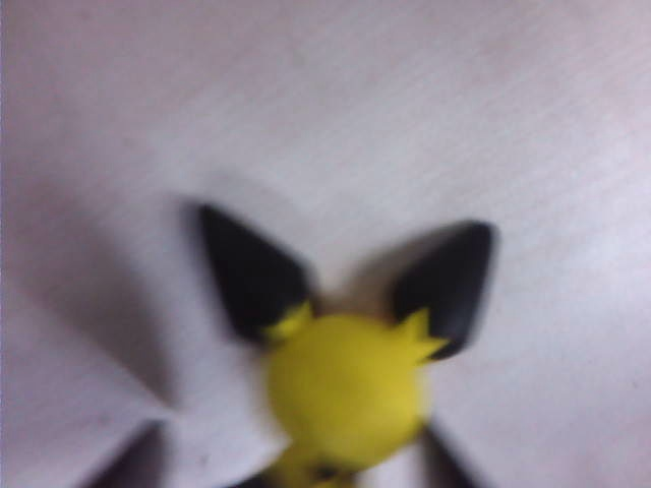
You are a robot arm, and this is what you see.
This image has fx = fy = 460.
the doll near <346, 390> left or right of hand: Right.
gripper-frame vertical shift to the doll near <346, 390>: Up by 1.7cm.
